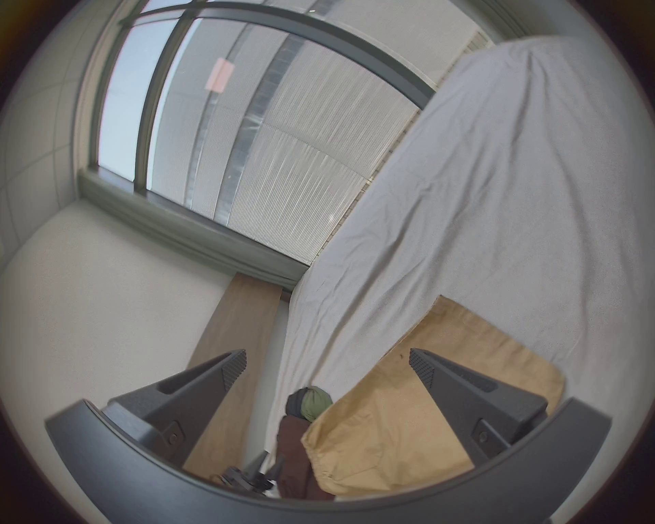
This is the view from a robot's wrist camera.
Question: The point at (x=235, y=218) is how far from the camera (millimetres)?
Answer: 1184mm

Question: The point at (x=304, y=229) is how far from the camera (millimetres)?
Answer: 1225mm

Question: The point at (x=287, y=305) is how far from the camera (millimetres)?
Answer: 1388mm

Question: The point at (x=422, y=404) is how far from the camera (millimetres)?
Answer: 217mm

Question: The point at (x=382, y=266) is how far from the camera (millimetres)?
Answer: 503mm

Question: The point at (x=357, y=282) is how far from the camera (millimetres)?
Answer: 589mm

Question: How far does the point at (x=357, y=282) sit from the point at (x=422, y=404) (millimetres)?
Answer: 409mm

